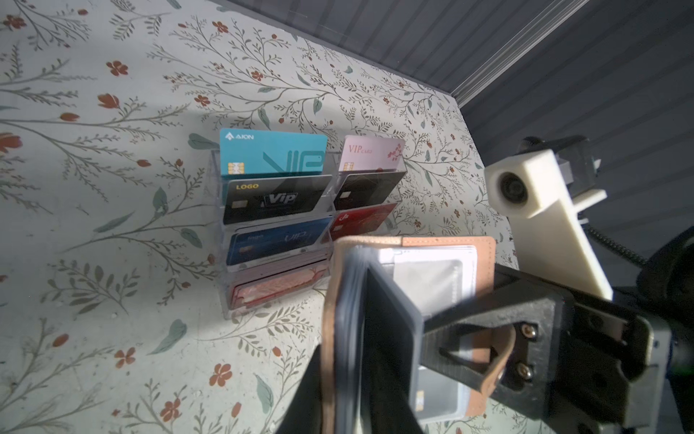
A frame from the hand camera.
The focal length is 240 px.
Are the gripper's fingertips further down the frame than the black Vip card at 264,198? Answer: yes
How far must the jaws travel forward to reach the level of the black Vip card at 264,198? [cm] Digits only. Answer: 12.1
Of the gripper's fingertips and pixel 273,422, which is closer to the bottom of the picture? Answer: pixel 273,422
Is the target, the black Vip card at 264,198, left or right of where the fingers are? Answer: left
